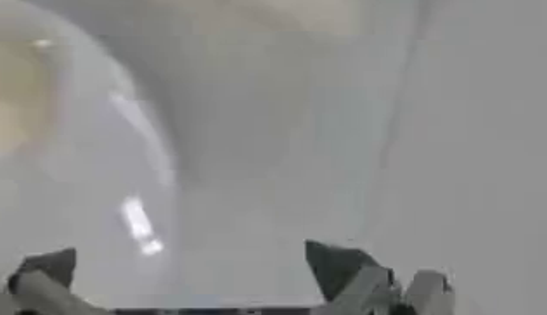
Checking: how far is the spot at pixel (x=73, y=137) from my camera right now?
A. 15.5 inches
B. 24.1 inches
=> A. 15.5 inches
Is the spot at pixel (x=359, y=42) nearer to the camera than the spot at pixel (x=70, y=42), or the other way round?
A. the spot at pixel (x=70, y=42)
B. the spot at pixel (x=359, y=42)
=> A. the spot at pixel (x=70, y=42)
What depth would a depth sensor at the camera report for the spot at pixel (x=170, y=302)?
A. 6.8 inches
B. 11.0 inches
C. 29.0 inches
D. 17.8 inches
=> D. 17.8 inches
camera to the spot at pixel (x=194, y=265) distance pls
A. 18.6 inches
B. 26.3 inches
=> A. 18.6 inches
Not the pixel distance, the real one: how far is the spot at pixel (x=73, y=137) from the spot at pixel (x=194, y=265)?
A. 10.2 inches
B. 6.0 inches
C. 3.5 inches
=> B. 6.0 inches
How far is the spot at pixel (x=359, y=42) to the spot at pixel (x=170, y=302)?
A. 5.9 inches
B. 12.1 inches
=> B. 12.1 inches
